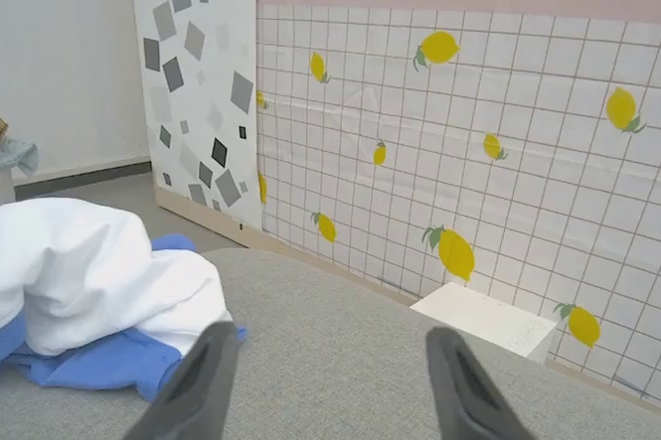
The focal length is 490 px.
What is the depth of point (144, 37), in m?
1.42
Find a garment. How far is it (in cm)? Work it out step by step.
Pixel: (81, 306)
Edge pixels: (78, 201), (78, 387)
Apparent span = 387 - 201 = 186 px
True span ≈ 12.9 cm
Depth = focal length × true span / apparent span = 490 × 12.9 / 186 = 34.0 cm
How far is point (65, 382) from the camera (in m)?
0.34
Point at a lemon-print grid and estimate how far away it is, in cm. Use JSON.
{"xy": [584, 223], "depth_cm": 79.8}
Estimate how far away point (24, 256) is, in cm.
30.7
